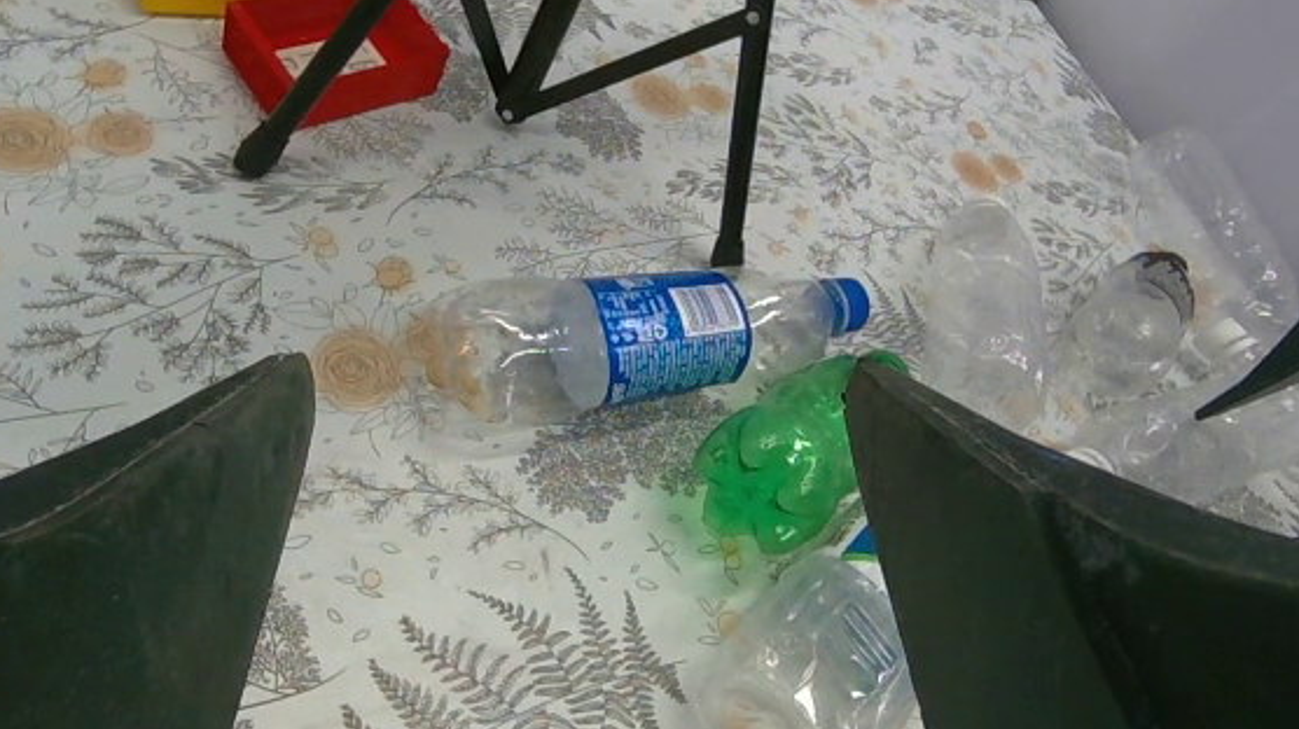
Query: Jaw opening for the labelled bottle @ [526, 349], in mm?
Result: 55 millimeters
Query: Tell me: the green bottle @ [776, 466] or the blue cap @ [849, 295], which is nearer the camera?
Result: the green bottle
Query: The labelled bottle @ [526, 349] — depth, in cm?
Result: 40.3 centimeters
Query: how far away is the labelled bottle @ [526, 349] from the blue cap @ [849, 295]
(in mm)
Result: 181 millimeters
